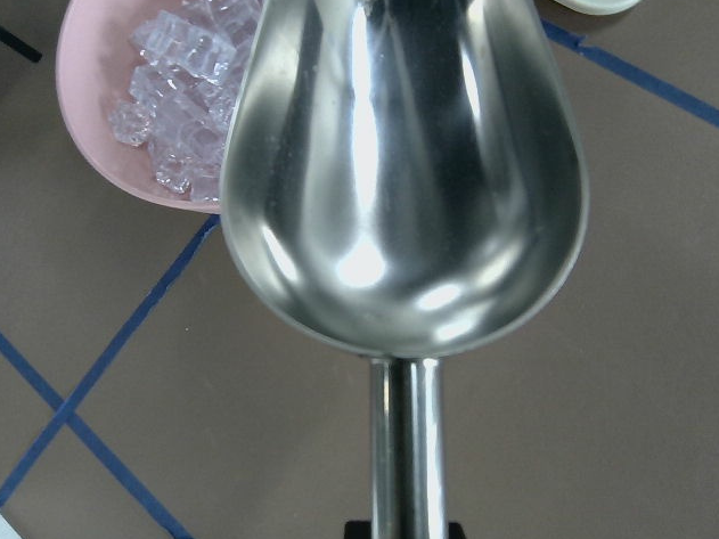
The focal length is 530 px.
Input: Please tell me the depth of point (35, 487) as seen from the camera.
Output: 36 cm.
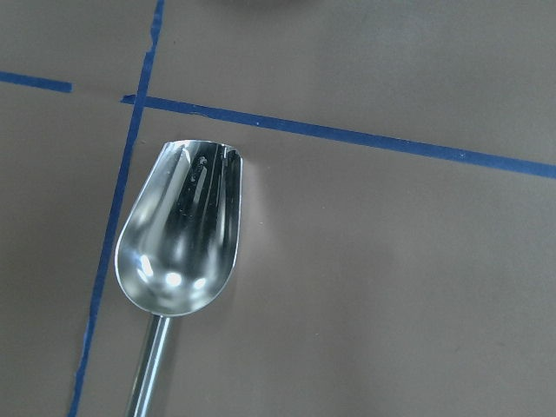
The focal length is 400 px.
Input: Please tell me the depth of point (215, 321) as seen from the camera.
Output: 35 cm.
